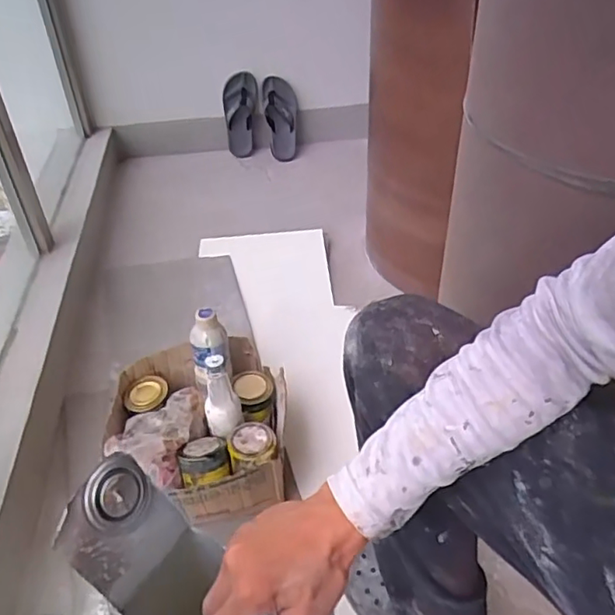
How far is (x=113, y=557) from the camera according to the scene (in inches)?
20.73

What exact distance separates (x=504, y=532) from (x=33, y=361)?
0.855m

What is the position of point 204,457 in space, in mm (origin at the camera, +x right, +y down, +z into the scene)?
(-149, 216, 833)

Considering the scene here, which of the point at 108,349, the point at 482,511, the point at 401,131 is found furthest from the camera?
the point at 401,131

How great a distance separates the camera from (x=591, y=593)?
0.417m

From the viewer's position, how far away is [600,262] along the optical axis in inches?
15.05

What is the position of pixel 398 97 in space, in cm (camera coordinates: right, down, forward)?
(20.6, -47.5, 130.4)

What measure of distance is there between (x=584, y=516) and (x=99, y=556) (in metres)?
0.404

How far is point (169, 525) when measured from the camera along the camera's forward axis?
0.569 metres

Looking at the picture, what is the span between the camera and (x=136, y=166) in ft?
5.763

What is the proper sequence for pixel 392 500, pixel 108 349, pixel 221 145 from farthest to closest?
pixel 221 145 → pixel 108 349 → pixel 392 500

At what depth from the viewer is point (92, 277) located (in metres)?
1.203

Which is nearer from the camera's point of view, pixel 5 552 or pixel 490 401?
pixel 490 401

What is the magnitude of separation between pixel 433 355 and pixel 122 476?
1.003 ft

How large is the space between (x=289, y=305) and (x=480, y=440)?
1.067 m

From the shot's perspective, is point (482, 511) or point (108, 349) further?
point (108, 349)

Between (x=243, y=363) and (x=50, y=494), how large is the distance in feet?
1.243

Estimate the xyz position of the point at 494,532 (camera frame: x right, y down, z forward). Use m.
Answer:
(0.157, 0.189, 0.486)

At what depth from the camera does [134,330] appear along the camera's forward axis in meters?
1.159

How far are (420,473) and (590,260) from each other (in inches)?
7.44

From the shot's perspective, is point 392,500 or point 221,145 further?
point 221,145

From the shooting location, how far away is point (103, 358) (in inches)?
43.07

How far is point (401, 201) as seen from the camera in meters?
1.139
